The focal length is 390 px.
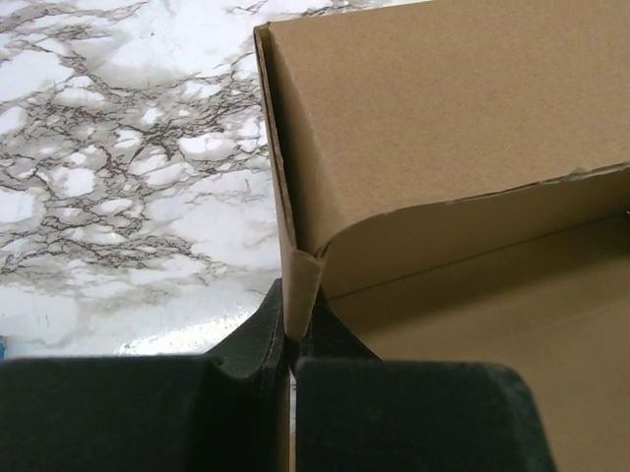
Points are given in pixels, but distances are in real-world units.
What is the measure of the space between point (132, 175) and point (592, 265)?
1.050 ft

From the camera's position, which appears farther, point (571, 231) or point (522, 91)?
point (571, 231)

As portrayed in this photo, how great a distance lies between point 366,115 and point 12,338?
0.263 m

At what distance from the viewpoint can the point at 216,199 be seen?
0.266 meters

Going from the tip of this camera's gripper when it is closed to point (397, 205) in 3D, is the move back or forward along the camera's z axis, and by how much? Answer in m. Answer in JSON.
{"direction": "back", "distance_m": 0.077}

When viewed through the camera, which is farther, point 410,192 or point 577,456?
point 577,456

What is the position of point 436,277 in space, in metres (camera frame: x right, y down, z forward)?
(0.076, 0.024, 0.247)

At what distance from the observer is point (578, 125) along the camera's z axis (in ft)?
0.279

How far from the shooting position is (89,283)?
245 millimetres

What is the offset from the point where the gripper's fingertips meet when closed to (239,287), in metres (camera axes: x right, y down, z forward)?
(-0.044, 0.012, 0.102)

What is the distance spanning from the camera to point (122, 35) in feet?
0.974

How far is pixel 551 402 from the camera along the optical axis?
0.760 feet

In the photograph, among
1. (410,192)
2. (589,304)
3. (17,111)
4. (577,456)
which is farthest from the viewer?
(17,111)

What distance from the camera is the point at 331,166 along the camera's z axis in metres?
0.076

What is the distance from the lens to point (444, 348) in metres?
0.234

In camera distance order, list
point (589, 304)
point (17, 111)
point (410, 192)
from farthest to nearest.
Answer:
point (17, 111) → point (589, 304) → point (410, 192)

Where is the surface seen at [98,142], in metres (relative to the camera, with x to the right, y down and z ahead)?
(-0.156, -0.070, 0.272)

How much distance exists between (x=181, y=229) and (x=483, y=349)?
20.9cm

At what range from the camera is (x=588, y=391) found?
0.234 metres

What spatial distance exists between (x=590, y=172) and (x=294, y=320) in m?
0.073

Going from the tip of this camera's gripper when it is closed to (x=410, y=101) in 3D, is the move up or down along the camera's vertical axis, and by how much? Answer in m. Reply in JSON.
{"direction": "up", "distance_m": 0.050}

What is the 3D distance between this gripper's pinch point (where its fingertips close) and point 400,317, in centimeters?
10.8

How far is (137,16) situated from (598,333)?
406 millimetres

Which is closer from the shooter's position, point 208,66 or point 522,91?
point 522,91

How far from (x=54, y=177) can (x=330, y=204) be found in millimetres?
266

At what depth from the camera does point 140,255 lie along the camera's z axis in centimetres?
25.2

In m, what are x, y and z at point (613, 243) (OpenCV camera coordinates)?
(0.204, 0.002, 0.262)
